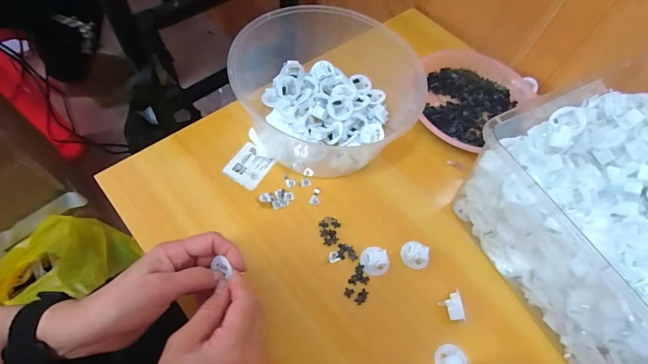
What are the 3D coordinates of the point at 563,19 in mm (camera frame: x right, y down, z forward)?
(347, -236, 493)

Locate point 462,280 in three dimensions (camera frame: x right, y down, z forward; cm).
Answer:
(16.0, 11.4, 39.3)

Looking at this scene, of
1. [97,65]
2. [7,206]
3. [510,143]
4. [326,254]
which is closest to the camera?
[510,143]

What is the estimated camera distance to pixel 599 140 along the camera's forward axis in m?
0.382

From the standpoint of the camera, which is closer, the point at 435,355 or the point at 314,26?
the point at 435,355

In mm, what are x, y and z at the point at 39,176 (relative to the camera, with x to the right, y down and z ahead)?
(-503, -9, 603)

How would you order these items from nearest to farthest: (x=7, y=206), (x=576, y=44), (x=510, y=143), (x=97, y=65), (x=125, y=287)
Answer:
(x=125, y=287)
(x=510, y=143)
(x=576, y=44)
(x=7, y=206)
(x=97, y=65)

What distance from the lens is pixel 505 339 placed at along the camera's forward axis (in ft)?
1.201

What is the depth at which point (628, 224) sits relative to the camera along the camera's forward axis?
34.6 centimetres

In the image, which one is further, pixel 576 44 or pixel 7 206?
pixel 7 206

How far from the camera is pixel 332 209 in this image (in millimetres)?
414

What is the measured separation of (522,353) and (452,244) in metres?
0.130

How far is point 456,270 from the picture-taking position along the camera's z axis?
0.399 m

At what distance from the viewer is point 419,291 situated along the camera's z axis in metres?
0.382

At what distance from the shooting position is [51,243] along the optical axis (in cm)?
61.1

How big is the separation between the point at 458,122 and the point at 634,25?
0.240m

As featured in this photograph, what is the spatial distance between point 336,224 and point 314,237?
0.099 feet

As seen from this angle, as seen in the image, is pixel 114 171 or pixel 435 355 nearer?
pixel 435 355

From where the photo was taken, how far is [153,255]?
28.9cm

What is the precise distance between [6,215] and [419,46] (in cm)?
78.8

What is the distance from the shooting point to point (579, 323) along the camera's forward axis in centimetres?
32.2

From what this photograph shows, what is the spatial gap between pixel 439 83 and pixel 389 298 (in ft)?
1.112

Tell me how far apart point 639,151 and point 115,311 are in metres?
0.533
